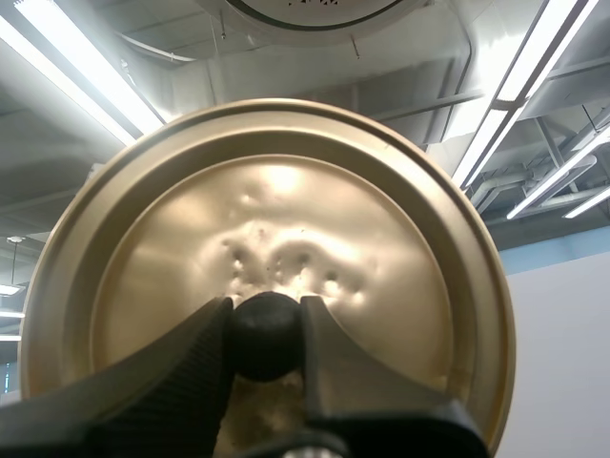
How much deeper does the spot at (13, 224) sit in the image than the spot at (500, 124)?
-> 0.6 meters
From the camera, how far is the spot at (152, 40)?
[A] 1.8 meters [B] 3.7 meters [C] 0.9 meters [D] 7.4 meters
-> [A]
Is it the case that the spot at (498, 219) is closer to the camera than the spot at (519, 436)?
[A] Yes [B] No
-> [B]
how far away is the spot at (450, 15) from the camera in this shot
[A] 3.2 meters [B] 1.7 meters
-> [B]
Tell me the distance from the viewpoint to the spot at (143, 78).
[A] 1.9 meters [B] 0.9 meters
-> [A]
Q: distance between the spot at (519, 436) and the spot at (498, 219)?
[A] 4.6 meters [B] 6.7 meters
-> [A]
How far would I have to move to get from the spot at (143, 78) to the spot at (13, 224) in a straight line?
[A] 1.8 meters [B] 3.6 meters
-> [A]
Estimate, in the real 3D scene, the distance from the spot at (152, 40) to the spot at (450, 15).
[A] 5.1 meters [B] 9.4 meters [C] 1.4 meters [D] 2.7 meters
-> [C]
